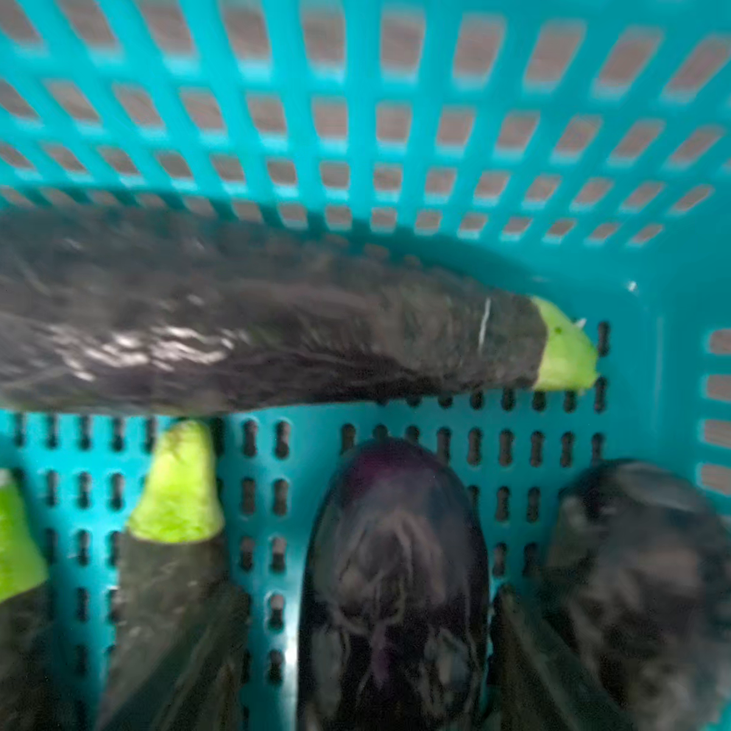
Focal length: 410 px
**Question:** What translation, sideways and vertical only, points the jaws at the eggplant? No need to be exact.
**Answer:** Relative to where the gripper currently aims, the eggplant lies 0 cm right and 2 cm up.

